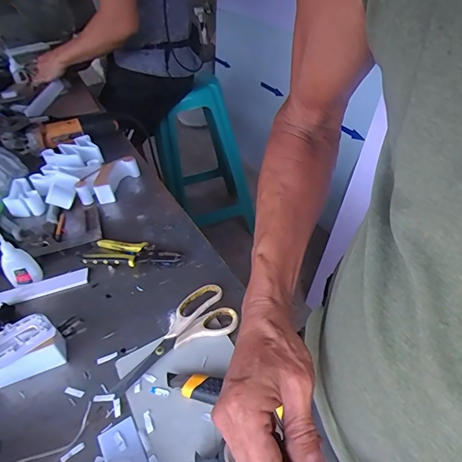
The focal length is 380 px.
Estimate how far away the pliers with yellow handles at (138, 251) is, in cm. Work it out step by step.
Edge pixels: (83, 254), (182, 260)
Actual size ≈ 16.5 cm
Size in the image = √((182 - 83)² + (260 - 254)²) = 99 px
Distance from the camera = focal length × actual size / size in the image = 380 × 16.5 / 99 = 63.3 cm
